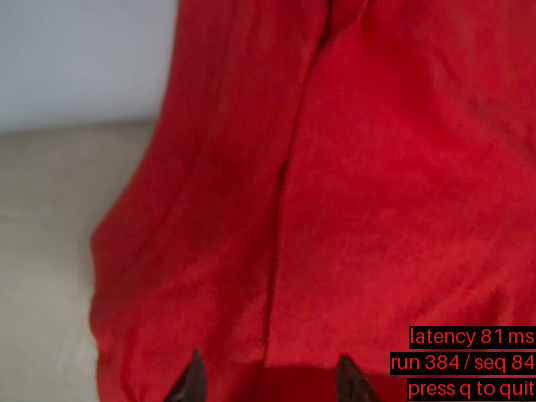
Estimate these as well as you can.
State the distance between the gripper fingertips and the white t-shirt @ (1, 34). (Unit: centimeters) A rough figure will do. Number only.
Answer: 13
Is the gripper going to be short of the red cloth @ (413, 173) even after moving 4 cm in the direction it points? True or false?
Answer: true
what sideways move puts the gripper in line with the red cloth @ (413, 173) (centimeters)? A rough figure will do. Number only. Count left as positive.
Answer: -7
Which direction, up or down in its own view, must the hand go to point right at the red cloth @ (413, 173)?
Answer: up
